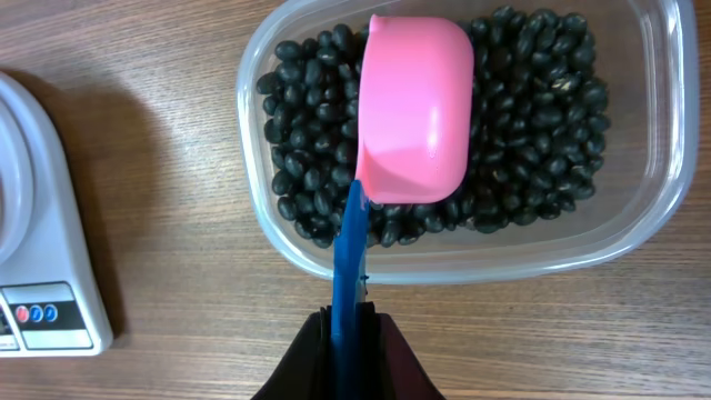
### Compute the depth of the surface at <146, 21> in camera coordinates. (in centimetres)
23.2 centimetres.

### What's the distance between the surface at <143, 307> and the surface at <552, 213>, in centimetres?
27.6 centimetres.

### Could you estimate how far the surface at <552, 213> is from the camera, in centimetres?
15.4 centimetres.

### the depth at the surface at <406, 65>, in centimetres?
12.3 centimetres.

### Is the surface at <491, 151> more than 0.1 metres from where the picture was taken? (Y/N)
Y.

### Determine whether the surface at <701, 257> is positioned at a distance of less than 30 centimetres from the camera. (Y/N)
Y.

